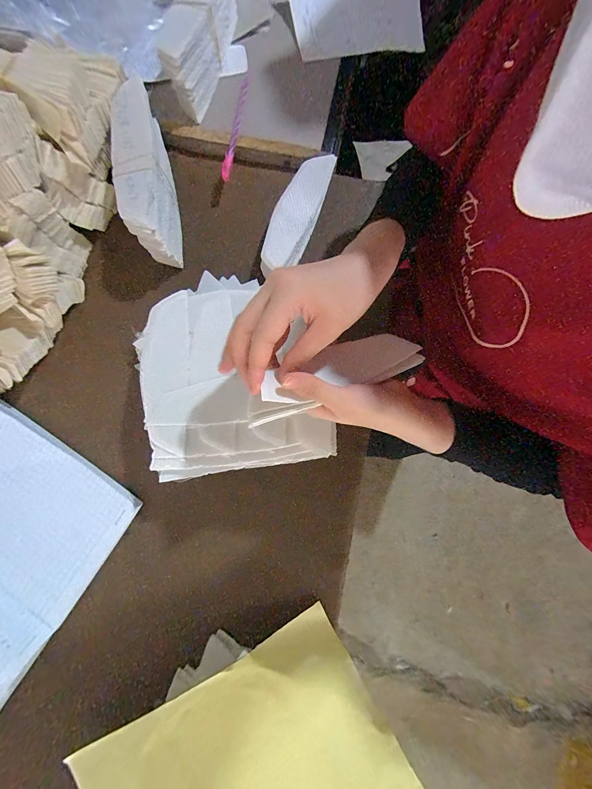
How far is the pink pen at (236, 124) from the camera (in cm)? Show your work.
Edge pixels: (246, 73), (224, 183)
Actual size across the line of sight ≈ 16.1 cm
Apparent size = √((246 - 224)² + (183 - 73)²) = 112 px
Focal length ≈ 300 px
Depth = focal length × actual size / apparent size = 300 × 16.1 / 112 = 43.1 cm
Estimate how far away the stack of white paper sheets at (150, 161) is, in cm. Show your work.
Edge pixels: (132, 76), (161, 264)
Actual size across the line of sight ≈ 24.9 cm
Apparent size = √((161 - 132)² + (264 - 76)²) = 190 px
Depth = focal length × actual size / apparent size = 300 × 24.9 / 190 = 39.3 cm
